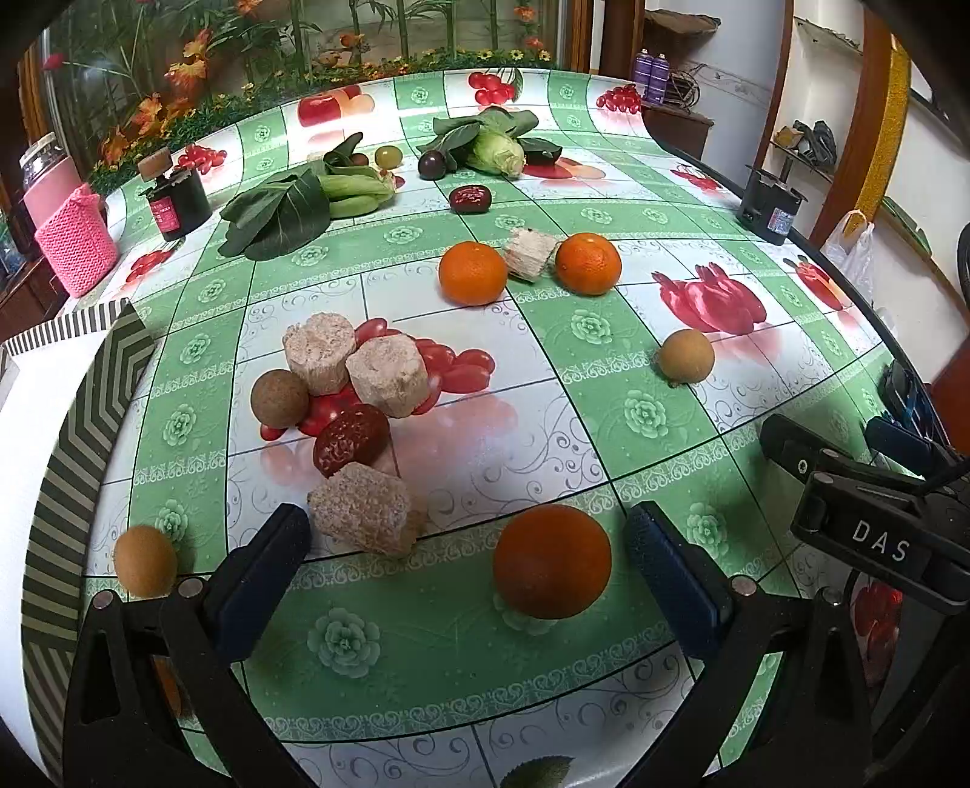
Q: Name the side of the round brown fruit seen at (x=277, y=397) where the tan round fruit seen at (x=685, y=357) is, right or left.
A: Right.
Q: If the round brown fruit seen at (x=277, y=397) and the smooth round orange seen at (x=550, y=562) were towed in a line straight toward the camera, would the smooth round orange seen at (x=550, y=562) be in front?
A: Yes.
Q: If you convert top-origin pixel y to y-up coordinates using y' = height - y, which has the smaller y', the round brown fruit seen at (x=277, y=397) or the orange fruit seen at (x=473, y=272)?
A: The round brown fruit.
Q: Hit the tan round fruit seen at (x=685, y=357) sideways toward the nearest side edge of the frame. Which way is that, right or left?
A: Right.
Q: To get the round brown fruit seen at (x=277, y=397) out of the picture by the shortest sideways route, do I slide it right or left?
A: Left.
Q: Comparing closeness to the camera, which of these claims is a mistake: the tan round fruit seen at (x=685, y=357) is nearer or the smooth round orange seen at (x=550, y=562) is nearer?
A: The tan round fruit is nearer.
